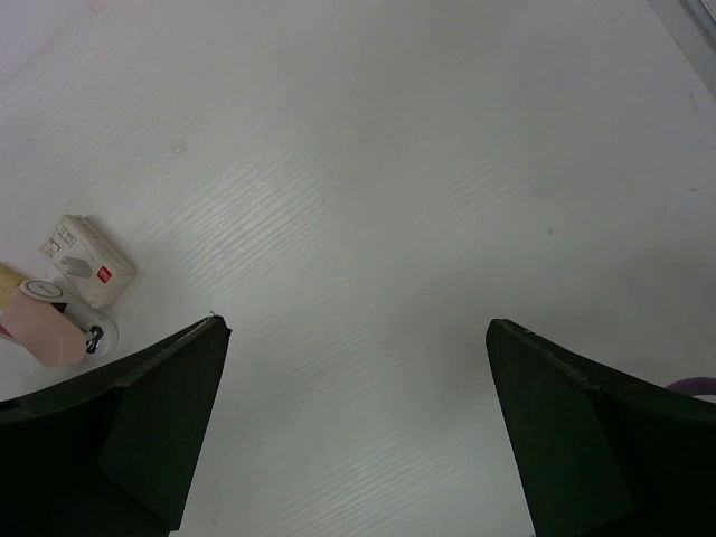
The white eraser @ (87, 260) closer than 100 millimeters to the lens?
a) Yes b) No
b)

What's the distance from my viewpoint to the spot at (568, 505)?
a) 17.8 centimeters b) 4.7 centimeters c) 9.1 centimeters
c)

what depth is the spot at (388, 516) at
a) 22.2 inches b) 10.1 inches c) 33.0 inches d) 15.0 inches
b)

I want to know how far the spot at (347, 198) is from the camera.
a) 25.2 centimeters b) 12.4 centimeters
a)

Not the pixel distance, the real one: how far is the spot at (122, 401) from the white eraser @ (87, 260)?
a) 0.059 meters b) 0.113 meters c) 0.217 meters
c)

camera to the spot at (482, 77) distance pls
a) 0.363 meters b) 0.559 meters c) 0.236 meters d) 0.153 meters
c)

